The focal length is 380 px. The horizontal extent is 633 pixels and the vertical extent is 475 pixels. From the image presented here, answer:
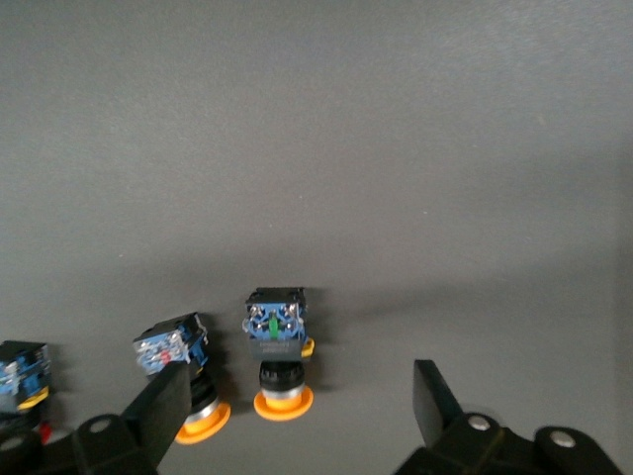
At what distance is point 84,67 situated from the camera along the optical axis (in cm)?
23.5

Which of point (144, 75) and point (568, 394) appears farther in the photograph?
point (568, 394)

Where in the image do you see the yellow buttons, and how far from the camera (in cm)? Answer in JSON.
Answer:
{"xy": [278, 346], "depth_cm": 23.5}

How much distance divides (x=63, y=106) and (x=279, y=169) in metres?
0.14

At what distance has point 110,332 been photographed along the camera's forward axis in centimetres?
27.8

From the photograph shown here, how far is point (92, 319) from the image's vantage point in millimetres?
277

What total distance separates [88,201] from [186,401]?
172mm

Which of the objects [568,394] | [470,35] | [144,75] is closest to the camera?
[470,35]

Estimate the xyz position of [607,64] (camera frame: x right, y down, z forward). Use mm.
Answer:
(158, -95, 208)

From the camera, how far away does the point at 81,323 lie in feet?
0.91

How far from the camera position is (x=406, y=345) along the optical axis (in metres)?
0.26

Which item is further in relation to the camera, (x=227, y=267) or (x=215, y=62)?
(x=227, y=267)

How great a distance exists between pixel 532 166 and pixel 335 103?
0.399 feet

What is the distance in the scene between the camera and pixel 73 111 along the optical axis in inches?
9.51

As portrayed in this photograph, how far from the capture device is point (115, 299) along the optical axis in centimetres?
27.1

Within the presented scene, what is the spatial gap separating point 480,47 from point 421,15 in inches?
1.47

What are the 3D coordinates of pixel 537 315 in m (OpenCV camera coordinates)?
(0.140, 0.049, 0.244)

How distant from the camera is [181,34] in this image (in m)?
0.23
